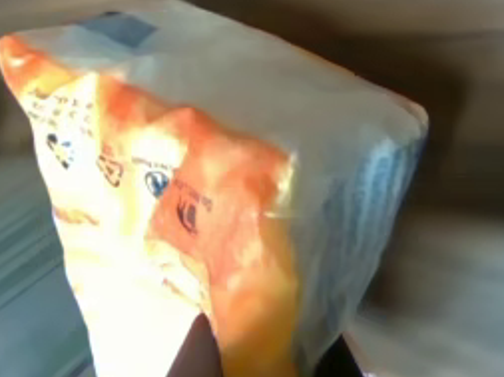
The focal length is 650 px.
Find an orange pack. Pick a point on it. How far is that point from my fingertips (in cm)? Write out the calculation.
Where the fingertips would meet: at (283, 350), depth: about 9.5 cm
Orange pack: at (226, 152), depth: about 6.8 cm
Forward = object depth - fingertip depth = 6.8 - 9.5 = -2.7 cm
Right of the fingertips: about -0.6 cm
Down from the fingertips: about -3.1 cm
Distance = sqrt(forward^2 + right^2 + down^2) = sqrt((-2.7)^2 + (-0.6)^2 + (-3.1)^2) = 4.2 cm
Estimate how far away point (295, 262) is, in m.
0.067
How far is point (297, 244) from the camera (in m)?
0.067
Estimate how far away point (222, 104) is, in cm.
7.4
